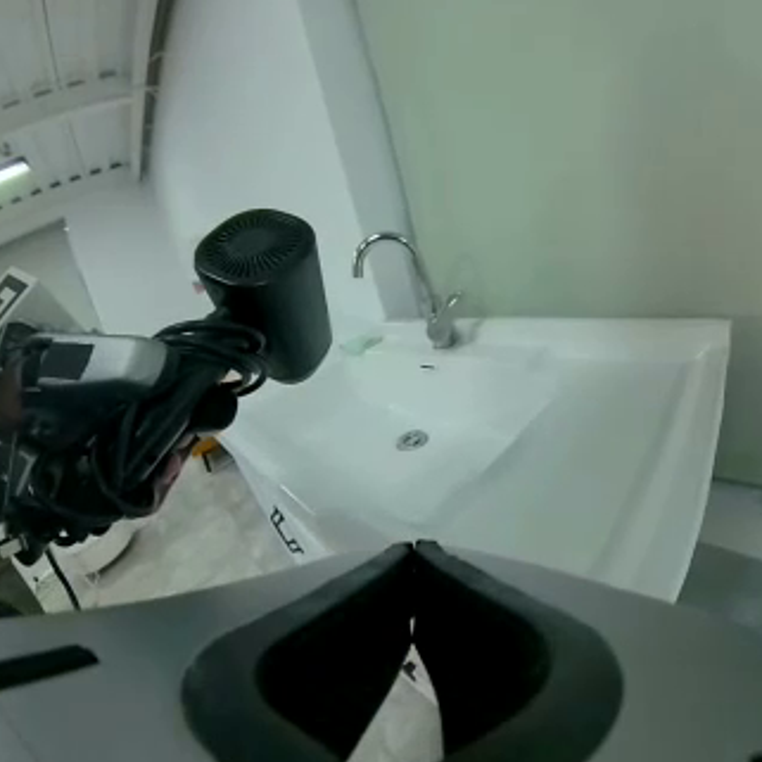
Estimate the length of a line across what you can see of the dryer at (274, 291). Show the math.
Actual size ~ 6.0 cm
Edges: (236, 321), (319, 258)
Apparent size = sqrt((319 - 236)**2 + (321 - 258)**2) = 104 px
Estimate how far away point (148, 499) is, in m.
0.170
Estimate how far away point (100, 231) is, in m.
2.839
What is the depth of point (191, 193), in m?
1.824
